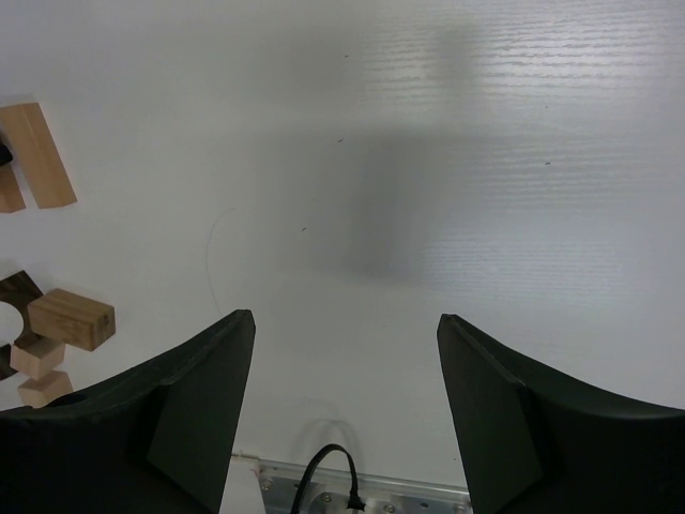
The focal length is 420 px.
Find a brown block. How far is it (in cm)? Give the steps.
Location: (62, 316)
Edge pixels: (64, 342), (78, 296)
Size in pixels = √((78 − 64)² + (342 − 296)²) = 48 px
Real size ≈ 4.0 cm
Depth = focal length × real size / size in pixels = 420 × 4.0 / 48 = 35.0 cm
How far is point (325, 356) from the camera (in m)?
0.338
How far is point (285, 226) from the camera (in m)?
0.298
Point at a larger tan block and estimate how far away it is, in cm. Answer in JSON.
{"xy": [36, 393], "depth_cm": 39.6}
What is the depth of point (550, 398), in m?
0.074
